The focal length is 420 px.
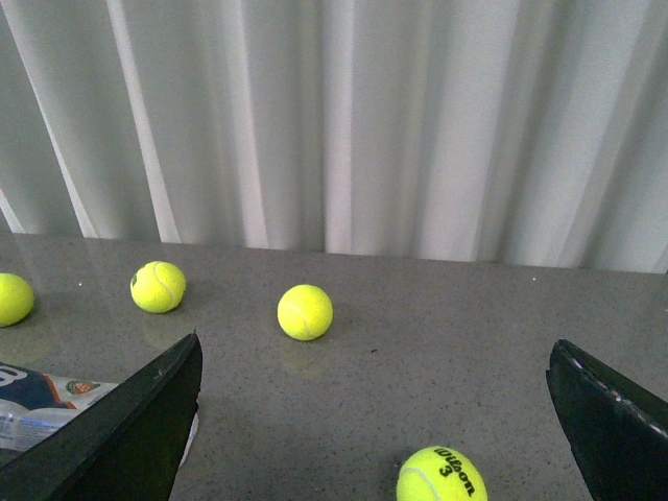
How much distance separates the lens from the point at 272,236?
2.382 feet

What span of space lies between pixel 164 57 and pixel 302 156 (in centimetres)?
24.1

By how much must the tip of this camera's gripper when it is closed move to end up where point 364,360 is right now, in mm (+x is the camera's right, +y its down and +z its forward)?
(28, 103, 396)

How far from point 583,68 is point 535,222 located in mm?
234

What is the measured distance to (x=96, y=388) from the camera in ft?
1.276

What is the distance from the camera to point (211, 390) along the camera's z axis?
17.90 inches

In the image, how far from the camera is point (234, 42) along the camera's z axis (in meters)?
0.559

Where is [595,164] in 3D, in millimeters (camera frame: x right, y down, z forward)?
(380, -133, 600)

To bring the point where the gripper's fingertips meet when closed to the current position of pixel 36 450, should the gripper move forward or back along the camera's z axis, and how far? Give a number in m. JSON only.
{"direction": "back", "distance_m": 0.036}

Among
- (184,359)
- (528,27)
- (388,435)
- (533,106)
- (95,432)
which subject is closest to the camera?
(95,432)

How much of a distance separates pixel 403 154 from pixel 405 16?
7.61 inches

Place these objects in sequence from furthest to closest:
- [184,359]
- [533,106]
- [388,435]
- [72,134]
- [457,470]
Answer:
1. [72,134]
2. [533,106]
3. [388,435]
4. [457,470]
5. [184,359]

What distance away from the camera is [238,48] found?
0.559 metres

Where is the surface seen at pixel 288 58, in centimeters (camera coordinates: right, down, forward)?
(-6.5, -27.9, 58.7)

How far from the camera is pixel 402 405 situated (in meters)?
0.440

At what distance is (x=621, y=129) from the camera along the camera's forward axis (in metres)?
0.584

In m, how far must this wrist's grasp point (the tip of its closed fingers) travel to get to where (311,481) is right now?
0.320

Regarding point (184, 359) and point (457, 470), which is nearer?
point (184, 359)

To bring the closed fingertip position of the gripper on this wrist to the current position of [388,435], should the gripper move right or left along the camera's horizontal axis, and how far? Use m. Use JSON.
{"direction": "right", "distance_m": 0.046}

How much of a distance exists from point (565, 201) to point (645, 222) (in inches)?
5.36

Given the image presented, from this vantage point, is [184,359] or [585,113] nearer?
[184,359]

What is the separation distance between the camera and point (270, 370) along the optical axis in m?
0.482

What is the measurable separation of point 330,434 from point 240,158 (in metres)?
0.437

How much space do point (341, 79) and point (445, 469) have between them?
1.597ft

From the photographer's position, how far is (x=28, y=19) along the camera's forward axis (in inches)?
21.89

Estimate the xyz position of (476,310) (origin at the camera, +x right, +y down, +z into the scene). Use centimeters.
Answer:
(20.1, 7.8, 58.7)
